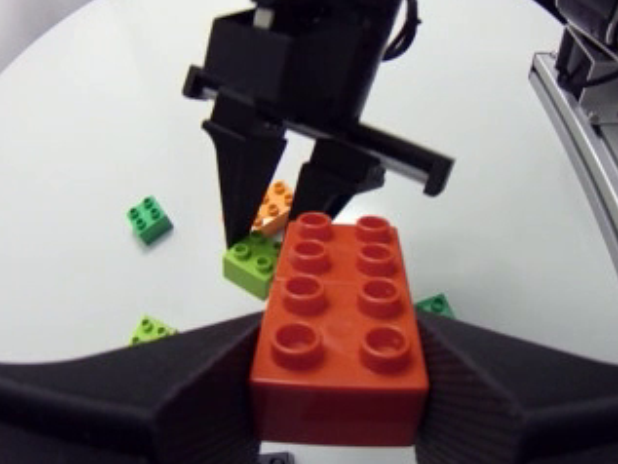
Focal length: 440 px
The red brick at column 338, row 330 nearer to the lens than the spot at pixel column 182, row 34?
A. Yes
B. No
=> A.
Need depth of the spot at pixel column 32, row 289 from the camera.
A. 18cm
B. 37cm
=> B.
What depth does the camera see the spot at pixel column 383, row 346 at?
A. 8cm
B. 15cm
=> A.
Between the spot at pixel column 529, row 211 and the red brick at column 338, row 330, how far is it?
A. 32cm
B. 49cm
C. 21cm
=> A.
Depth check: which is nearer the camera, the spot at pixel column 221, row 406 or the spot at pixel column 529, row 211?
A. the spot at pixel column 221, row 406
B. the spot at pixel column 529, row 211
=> A.
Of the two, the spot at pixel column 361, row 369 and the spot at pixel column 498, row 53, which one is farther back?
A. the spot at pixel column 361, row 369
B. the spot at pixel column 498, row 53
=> B.
